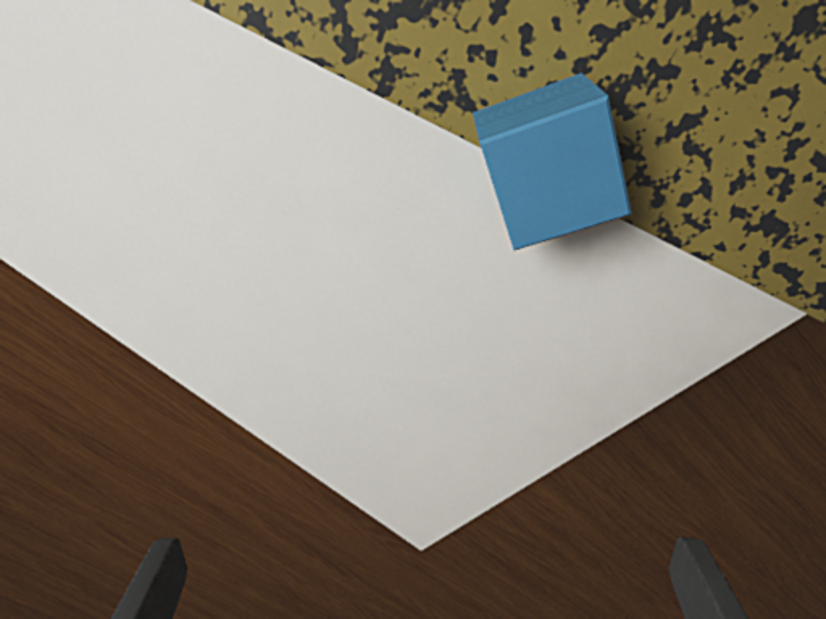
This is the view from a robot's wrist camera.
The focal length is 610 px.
Up/down to aim the jaws at the block at (554, 160) (camera frame) = up
the point at (260, 434) vs the point at (483, 10) closer to fingers = point at (483, 10)
fingertip distance (the point at (434, 179)) (cm) = 24.0
